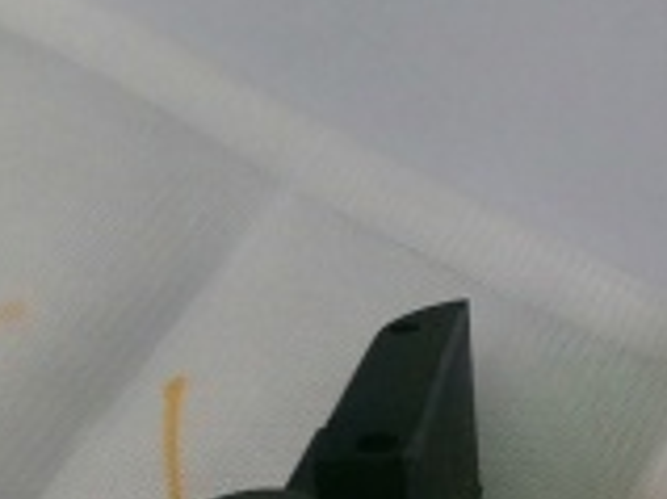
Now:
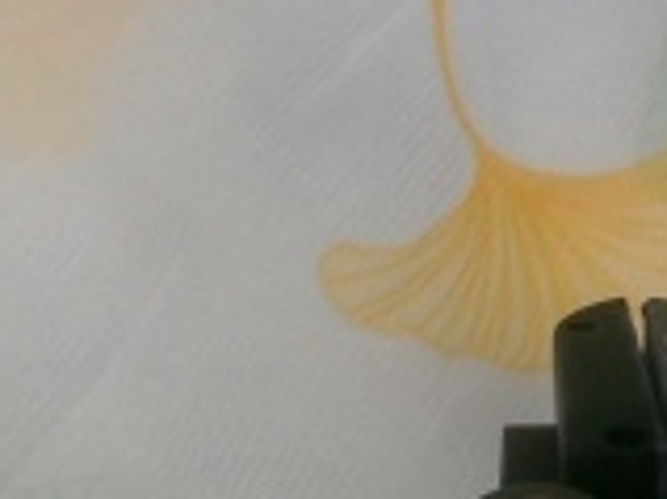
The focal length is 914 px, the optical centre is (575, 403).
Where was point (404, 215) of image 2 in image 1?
out of view
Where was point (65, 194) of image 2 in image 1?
out of view
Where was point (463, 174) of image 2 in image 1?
out of view
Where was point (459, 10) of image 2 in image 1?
[195, 411]
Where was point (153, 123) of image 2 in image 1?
out of view
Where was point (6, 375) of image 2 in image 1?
out of view
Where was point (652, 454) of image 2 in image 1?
on the gripper
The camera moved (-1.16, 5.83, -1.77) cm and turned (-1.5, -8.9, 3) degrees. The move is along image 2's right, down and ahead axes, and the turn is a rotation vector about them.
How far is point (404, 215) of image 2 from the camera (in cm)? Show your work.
Match in image 1: out of view, so can't triangulate
Estimated depth ~ 12.3 cm
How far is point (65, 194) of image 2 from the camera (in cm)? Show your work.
Match in image 1: out of view, so can't triangulate
Estimated depth ~ 12.7 cm
